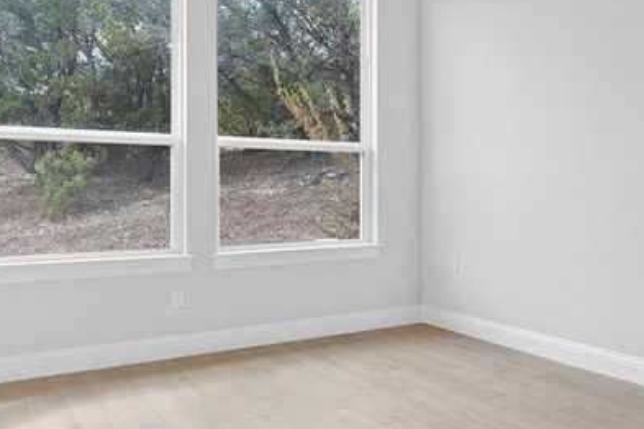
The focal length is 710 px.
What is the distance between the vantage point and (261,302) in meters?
4.50

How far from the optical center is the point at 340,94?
4.83m

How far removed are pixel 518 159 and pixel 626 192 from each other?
84 cm

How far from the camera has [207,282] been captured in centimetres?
434

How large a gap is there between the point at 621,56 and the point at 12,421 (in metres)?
3.20

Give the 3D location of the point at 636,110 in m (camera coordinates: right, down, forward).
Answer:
(1.56, -0.51, 3.30)

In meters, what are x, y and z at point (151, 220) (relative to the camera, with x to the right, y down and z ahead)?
(-0.92, 0.02, 4.27)

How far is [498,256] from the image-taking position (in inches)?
168

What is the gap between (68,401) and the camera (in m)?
3.51

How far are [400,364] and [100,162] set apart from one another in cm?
195

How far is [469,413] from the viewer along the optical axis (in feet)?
10.0

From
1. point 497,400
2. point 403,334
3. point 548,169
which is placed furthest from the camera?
point 403,334

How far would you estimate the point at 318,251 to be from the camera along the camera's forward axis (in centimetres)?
464

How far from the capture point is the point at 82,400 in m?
3.53

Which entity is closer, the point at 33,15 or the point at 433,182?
the point at 33,15

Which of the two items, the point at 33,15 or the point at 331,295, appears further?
the point at 331,295

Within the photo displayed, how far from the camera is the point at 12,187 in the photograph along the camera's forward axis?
3955 millimetres

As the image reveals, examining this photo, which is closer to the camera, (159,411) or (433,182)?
(159,411)

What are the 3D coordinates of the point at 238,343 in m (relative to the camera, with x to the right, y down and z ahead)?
(-0.46, 0.75, 4.42)

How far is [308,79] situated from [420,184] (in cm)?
106

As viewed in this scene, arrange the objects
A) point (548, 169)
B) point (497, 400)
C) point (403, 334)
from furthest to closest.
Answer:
point (403, 334) > point (548, 169) > point (497, 400)

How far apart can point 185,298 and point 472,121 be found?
2.02 metres

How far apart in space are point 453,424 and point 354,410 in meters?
0.46
